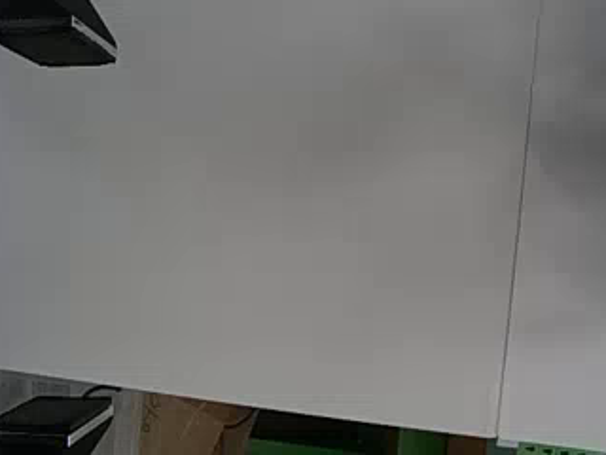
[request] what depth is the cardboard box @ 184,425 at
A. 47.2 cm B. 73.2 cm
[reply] B. 73.2 cm
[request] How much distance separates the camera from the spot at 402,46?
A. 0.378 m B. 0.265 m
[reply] A. 0.378 m
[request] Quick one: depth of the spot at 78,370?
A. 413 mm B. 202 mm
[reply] A. 413 mm
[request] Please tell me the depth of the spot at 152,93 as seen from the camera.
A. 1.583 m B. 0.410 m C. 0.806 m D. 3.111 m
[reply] B. 0.410 m
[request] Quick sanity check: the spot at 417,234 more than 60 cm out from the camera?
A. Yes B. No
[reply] B. No
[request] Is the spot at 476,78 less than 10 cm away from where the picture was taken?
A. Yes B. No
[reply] B. No
